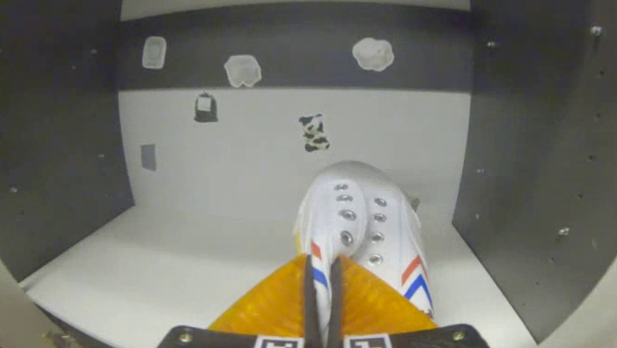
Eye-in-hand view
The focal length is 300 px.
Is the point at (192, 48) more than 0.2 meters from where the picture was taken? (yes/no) Yes.
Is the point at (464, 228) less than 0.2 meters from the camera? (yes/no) No.
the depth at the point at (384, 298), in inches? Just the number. 4.2
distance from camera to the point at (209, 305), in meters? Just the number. 0.267
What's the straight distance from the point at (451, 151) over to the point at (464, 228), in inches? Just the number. 4.8
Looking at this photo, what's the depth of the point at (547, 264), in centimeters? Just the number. 17.4
